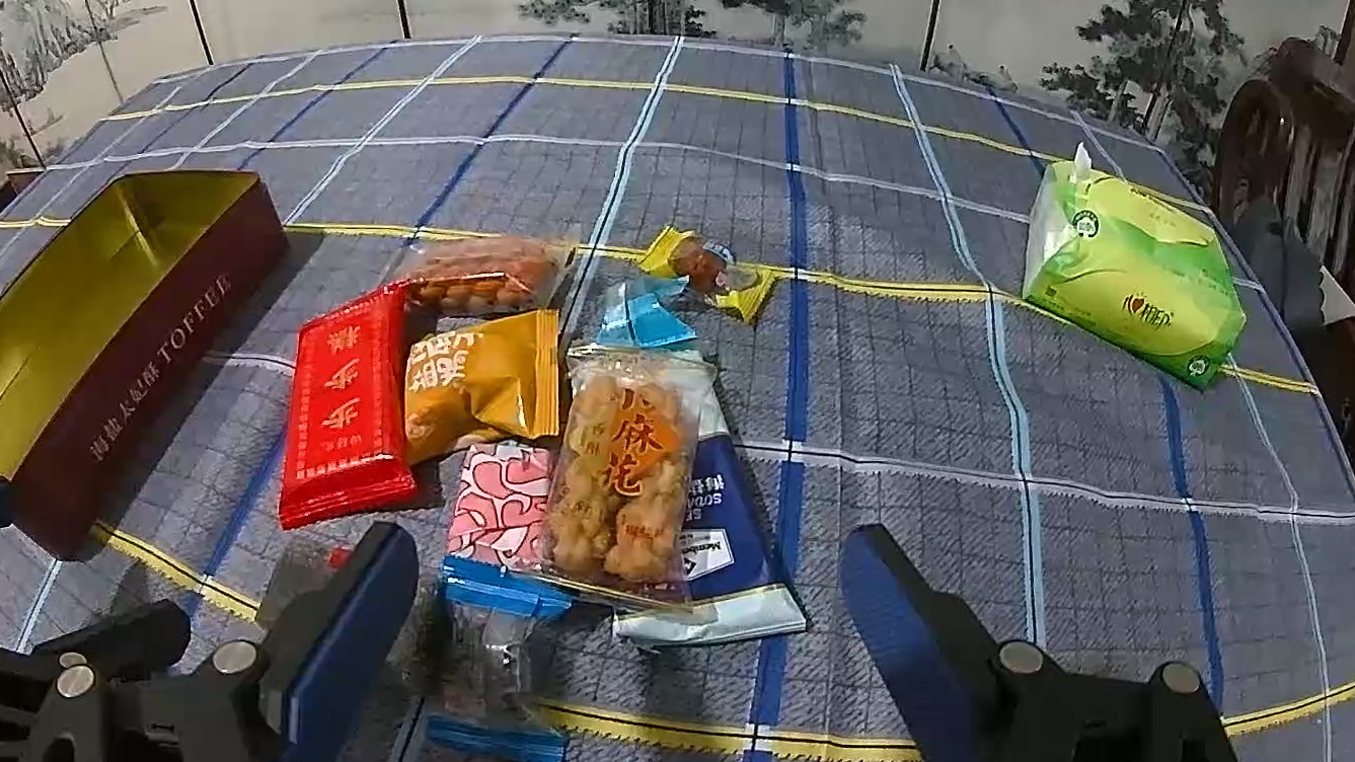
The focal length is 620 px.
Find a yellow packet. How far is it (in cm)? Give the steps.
Pixel: (476, 383)
Edge pixels: (404, 401), (557, 370)
Apparent size = sqrt((557 - 404)**2 + (401 - 370)**2) = 156 px
True size ~ 6.1 cm
Depth = focal length * true size / apparent size = 620 * 6.1 / 156 = 24.2 cm
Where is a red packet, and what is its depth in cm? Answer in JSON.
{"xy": [347, 434], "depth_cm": 22.5}
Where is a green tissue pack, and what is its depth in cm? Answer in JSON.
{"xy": [1124, 264], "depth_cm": 24.2}
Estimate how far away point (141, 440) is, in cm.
23.8
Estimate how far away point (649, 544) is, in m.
0.18
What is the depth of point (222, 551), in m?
0.20
